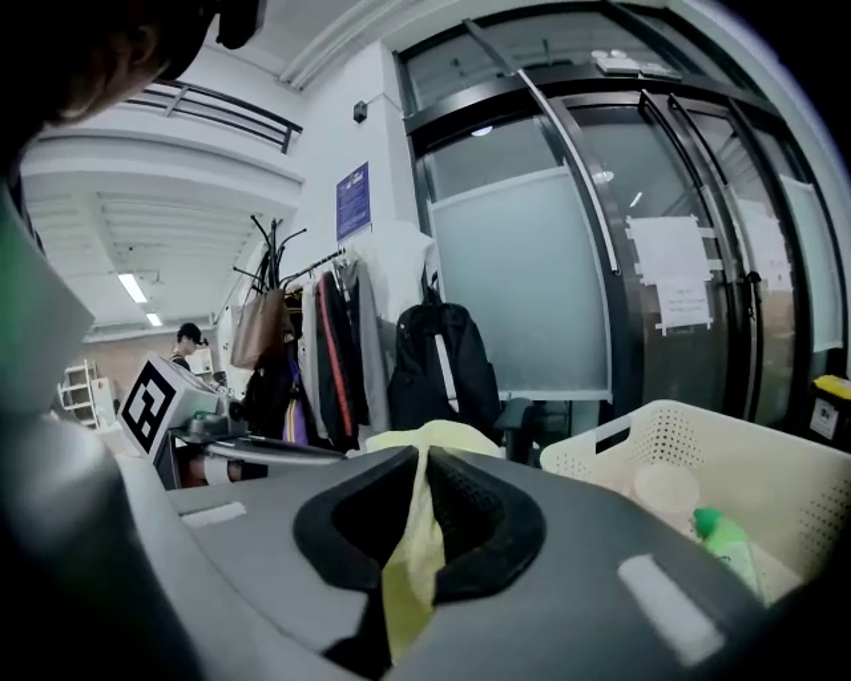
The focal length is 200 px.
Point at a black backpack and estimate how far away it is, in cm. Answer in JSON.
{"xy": [435, 330], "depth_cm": 67.7}
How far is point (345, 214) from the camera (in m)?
1.07
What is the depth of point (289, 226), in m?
1.49
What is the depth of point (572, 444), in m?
0.20
